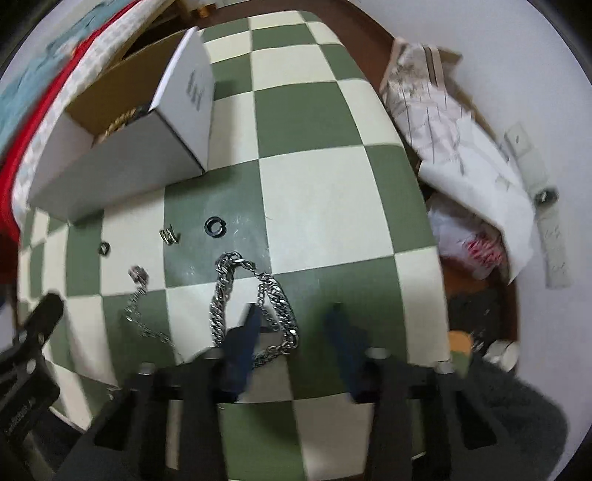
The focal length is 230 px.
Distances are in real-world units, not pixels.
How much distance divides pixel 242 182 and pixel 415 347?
0.520 ft

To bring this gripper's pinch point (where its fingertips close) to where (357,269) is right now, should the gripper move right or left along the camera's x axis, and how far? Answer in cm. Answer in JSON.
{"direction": "right", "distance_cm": 3.7}

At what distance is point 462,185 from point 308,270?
43.2cm

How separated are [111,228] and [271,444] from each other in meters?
0.212

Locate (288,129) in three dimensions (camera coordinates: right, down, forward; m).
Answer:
(-0.005, -0.092, 0.154)

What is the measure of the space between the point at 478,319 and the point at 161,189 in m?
0.777

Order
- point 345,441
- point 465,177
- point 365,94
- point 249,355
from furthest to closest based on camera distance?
1. point 465,177
2. point 365,94
3. point 345,441
4. point 249,355

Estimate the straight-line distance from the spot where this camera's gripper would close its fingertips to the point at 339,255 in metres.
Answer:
0.043

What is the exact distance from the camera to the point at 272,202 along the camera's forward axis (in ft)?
0.473

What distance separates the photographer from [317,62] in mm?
170

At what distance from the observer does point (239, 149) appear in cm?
15.4

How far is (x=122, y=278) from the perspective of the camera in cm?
14.2

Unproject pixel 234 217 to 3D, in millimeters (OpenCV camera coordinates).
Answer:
(-39, -22, 144)

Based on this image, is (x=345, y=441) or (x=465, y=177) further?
(x=465, y=177)

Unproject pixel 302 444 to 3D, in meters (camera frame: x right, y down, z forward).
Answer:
(0.006, 0.130, 0.114)

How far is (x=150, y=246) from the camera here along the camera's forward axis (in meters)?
0.145

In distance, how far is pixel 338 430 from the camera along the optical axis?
4.51 inches

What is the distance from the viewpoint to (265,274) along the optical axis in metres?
0.136

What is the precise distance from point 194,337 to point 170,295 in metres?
0.033

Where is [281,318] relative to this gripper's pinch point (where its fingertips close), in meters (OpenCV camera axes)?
(-0.009, 0.002, 0.001)

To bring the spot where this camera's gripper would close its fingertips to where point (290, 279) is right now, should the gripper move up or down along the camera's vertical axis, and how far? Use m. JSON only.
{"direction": "up", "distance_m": 0.020}

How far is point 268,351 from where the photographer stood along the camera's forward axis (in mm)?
127

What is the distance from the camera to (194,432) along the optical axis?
44 mm

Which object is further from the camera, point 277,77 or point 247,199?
point 277,77

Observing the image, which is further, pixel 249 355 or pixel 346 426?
pixel 346 426

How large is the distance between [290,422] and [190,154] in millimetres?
184

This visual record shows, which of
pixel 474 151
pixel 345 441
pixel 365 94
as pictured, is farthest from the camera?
pixel 474 151
